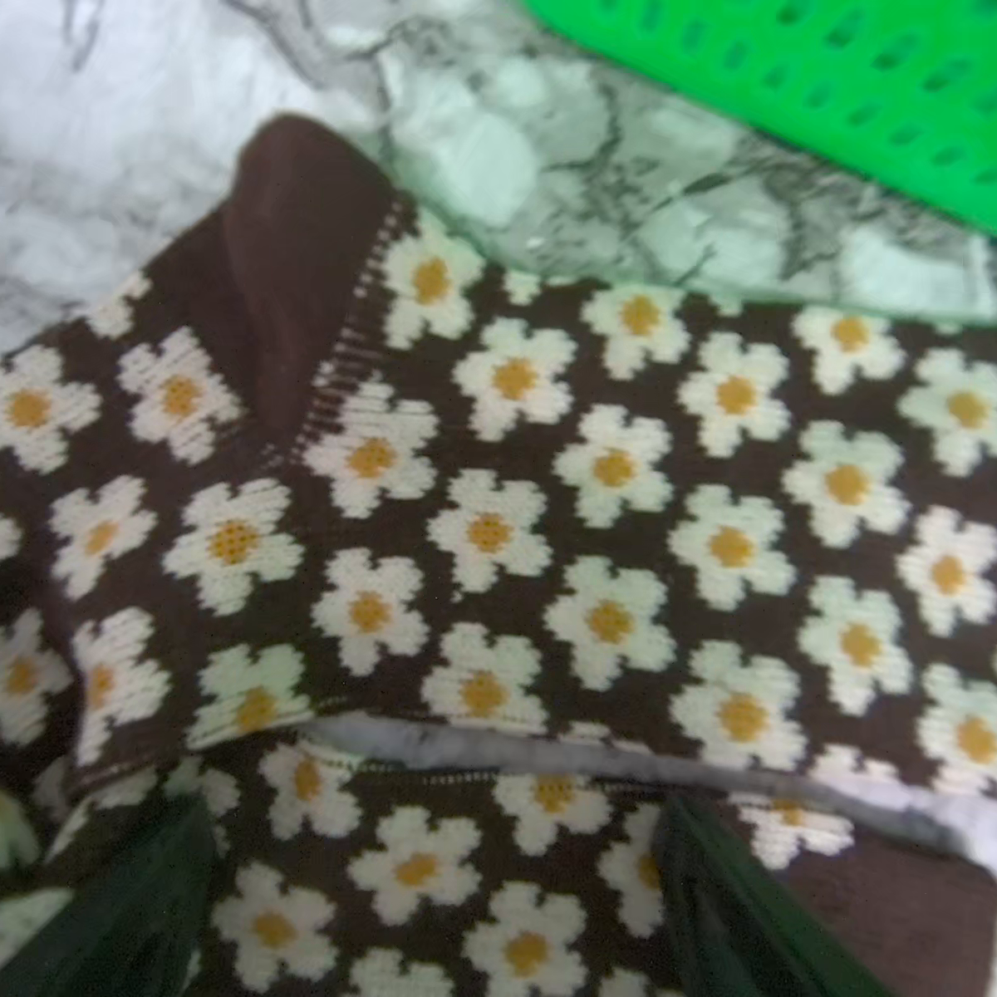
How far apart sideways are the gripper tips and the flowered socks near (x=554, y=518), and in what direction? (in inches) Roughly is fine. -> Looks like 1 inch to the right.
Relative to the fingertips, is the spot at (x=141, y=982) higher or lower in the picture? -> In the picture, the spot at (x=141, y=982) appears lower than the fingertips.
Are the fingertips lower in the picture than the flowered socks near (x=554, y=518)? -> Yes.
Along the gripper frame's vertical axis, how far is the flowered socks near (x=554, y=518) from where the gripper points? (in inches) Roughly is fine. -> The flowered socks near (x=554, y=518) is 2 inches up.
